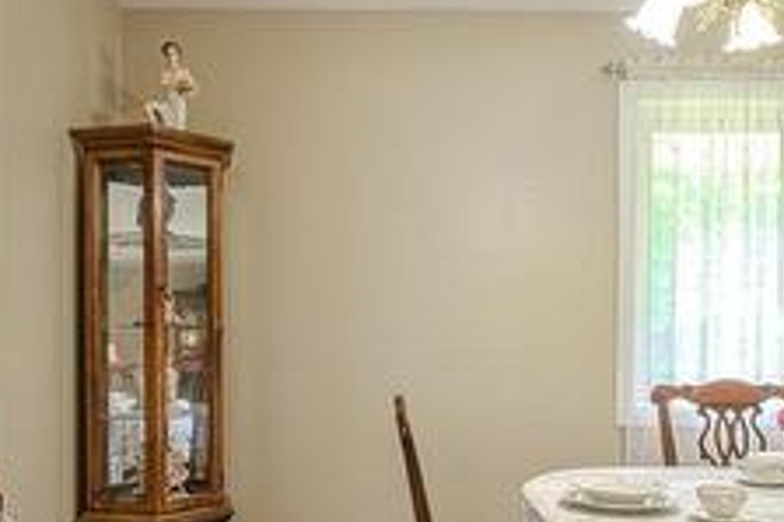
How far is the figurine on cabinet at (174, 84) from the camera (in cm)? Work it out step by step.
Opposite edges: (176, 40), (156, 126)
Physical size ≈ 31.6 cm
Size in pixels = √((176 − 156)² + (126 − 40)²) = 88 px
Focal length ≈ 840 px
Distance = focal length × physical size / size in pixels = 840 × 31.6 / 88 = 301.6 cm
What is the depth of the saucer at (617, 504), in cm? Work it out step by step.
Opposite edges: (562, 501), (672, 508)
Physical size ≈ 23.1 cm
Size in pixels = √((672 − 562)² + (508 − 501)²) = 110 px
Distance = focal length × physical size / size in pixels = 840 × 23.1 / 110 = 176.4 cm
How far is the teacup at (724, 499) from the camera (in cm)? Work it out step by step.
Opposite edges: (697, 499), (747, 499)
Physical size ≈ 10.1 cm
Size in pixels = 747 − 697 = 50 px
Distance = focal length × physical size / size in pixels = 840 × 10.1 / 50 = 169.7 cm
